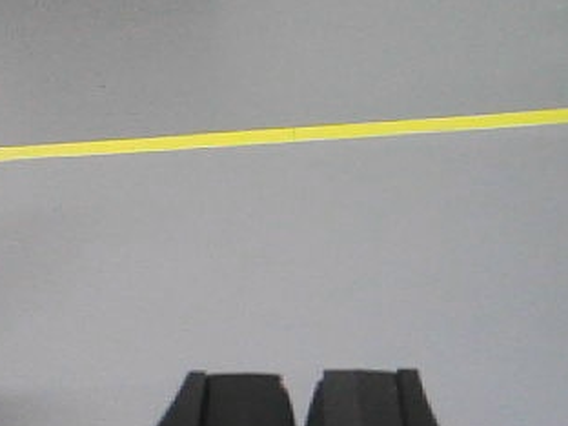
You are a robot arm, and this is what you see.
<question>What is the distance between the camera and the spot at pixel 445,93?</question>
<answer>around 1.91 m</answer>
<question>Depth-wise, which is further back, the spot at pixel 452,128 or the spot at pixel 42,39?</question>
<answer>the spot at pixel 42,39</answer>
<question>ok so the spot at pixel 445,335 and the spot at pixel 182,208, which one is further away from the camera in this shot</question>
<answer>the spot at pixel 182,208</answer>
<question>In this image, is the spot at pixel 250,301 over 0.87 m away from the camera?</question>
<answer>yep</answer>
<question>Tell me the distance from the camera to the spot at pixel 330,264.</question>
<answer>around 1.50 m</answer>
